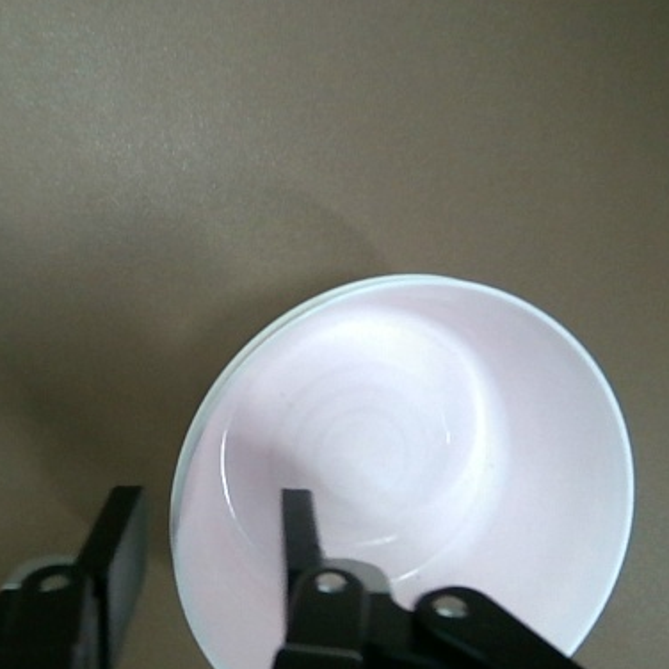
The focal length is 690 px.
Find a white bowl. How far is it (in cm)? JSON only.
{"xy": [452, 433], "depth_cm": 20.8}
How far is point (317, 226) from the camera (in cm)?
20.8
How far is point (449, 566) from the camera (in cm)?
20.8
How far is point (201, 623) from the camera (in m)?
0.18
